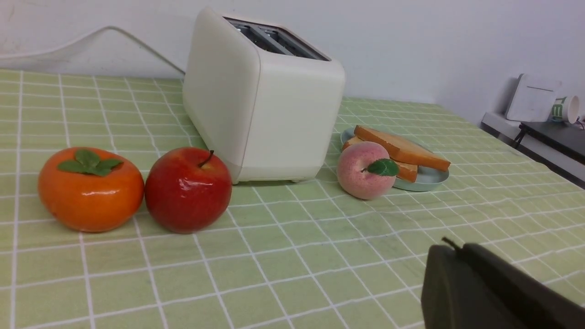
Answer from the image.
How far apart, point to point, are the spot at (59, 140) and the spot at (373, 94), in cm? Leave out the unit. 73.3
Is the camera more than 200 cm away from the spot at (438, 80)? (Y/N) N
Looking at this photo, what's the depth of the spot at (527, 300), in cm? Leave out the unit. 8.8
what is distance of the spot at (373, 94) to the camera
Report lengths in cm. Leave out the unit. 101.6
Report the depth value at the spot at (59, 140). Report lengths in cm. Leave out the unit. 46.1
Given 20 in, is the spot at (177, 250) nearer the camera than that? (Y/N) Y
